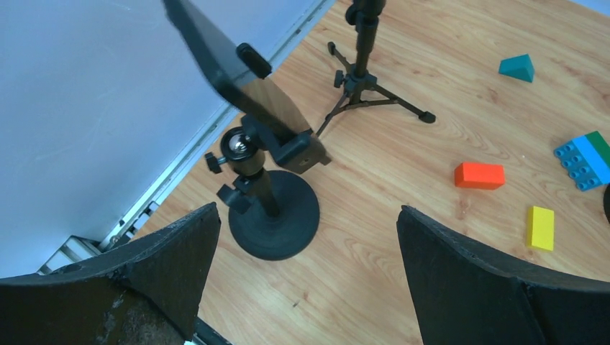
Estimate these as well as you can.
(1) I'm wondering how far pixel column 142, row 52 is from pixel column 354, row 146. I need it in cm. Reply in plain English.
Solution: 27.1 cm or so.
(2) Depth of pixel column 142, row 52 from the viewer in cm? Reply in plain English.
Solution: Looks like 32.6 cm.
(3) What's the distance to pixel column 253, row 80 from the camera position in cm? Reply in plain English.
Solution: 17.5 cm.
(4) how far is pixel column 565, row 77 from pixel column 90, row 200 in real life
I need it in cm. Reply in plain English.
Solution: roughly 67.3 cm
(5) Tell me how far into the scene pixel column 565, row 77 sits, measured from the camera. I need it in cm. Reply in plain English.
Solution: I'd estimate 45.3 cm.
(6) Is pixel column 445, row 69 further back in the scene than pixel column 90, row 200?
Solution: yes
(7) distance camera pixel column 354, row 146
I need it in cm. Reply in plain English.
Solution: It's roughly 42.1 cm from the lens.
(8) What's the range from the camera to pixel column 244, row 85 in cm? Reply in plain English.
Solution: The depth is 14.1 cm.
